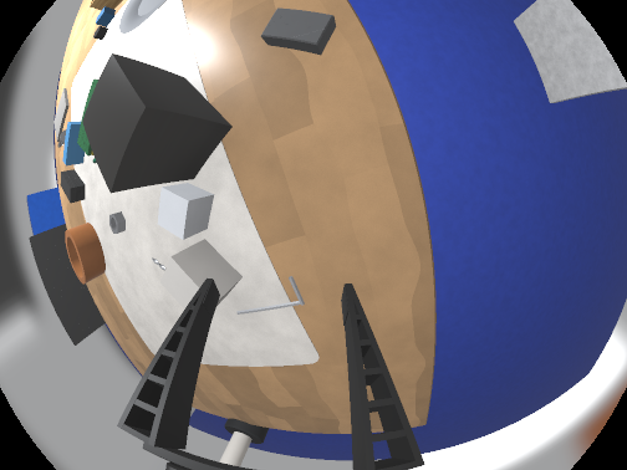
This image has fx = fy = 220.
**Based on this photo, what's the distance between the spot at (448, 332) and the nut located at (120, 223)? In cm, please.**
168.3 centimetres

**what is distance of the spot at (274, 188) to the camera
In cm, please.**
15.7 centimetres

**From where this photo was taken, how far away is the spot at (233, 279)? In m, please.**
0.174 metres

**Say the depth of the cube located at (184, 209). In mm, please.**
139 millimetres

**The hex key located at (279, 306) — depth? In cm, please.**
18.2 centimetres

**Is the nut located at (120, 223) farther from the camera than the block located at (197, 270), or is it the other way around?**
The nut

